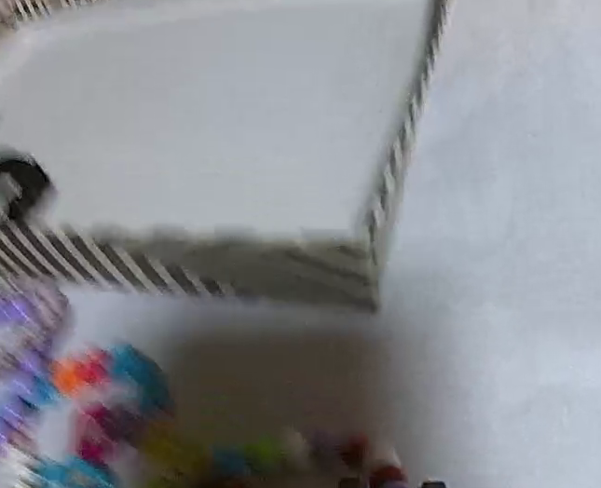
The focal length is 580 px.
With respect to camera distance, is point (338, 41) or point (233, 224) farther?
point (338, 41)

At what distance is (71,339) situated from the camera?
0.654 ft

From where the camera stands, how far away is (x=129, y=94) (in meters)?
0.295

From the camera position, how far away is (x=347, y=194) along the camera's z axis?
212 mm

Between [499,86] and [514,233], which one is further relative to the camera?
[499,86]

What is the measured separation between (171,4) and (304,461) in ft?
1.038

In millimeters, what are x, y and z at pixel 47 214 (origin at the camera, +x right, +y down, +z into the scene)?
(-118, -18, 248)

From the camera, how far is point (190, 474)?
0.151 metres

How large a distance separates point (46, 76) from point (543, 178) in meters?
0.309

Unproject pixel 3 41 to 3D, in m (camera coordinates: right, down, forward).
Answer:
(-0.232, -0.165, 0.382)

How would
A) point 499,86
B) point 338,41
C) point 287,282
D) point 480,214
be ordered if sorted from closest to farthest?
point 287,282, point 480,214, point 499,86, point 338,41

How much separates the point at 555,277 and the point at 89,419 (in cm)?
15.7

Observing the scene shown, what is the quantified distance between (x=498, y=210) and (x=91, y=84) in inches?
9.57

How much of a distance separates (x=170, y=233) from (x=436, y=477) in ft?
0.342

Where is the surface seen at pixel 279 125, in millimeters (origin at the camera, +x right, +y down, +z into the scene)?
(-10, -52, 246)

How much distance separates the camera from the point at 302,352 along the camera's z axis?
0.574 ft

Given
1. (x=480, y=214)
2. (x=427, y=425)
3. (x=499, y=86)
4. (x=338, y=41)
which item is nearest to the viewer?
(x=427, y=425)

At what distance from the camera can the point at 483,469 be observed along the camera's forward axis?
0.140 metres

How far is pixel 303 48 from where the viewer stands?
28.4cm

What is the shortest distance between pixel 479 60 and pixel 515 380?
16.8 centimetres

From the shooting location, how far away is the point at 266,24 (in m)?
0.309

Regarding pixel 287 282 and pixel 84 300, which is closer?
pixel 287 282

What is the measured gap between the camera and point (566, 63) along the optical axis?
0.247 meters
